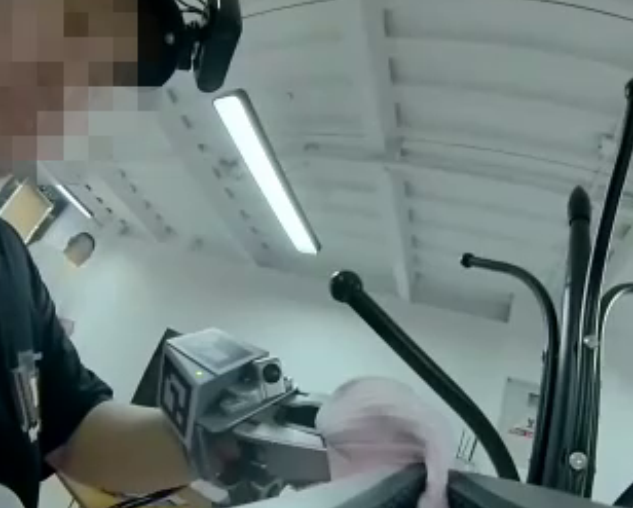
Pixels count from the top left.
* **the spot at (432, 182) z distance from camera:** 1.78 m
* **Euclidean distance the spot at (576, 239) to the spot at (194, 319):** 3.42 m
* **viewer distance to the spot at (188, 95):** 2.22 m
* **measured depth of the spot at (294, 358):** 2.57 m
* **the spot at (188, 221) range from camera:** 3.78 m
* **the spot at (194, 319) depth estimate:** 3.24 m
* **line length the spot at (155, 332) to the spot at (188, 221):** 1.26 m
